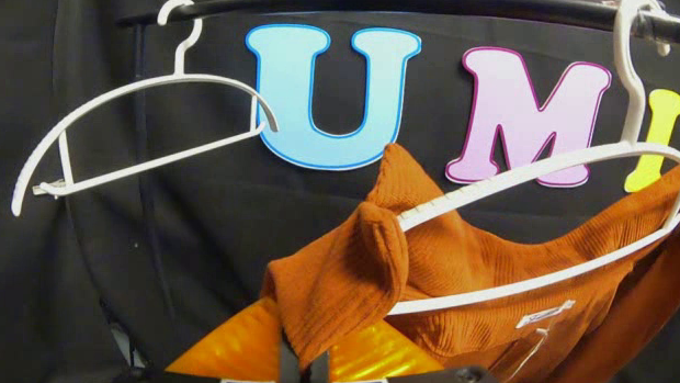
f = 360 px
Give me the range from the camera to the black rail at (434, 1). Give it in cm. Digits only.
17.4
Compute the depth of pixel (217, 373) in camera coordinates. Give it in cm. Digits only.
8.2
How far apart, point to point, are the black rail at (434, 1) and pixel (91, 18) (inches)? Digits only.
34.4
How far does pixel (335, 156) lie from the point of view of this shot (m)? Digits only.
0.720
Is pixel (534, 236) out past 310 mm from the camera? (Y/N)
Y
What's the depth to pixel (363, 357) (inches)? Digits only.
3.7
